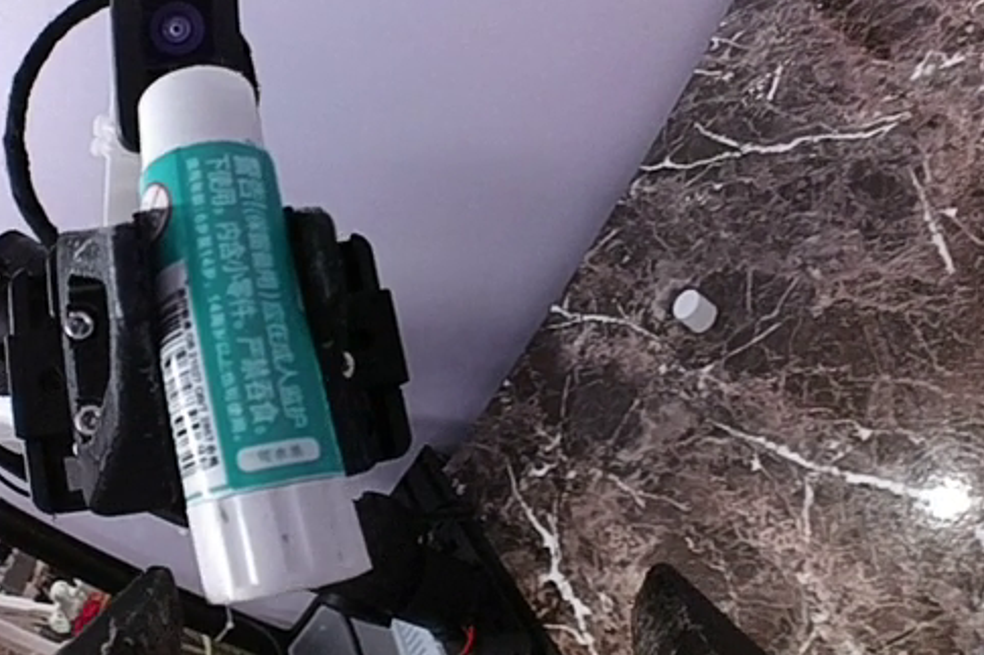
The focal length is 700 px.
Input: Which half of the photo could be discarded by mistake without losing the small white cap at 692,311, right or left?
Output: left
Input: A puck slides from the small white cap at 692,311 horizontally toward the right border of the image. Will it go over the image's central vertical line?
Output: no
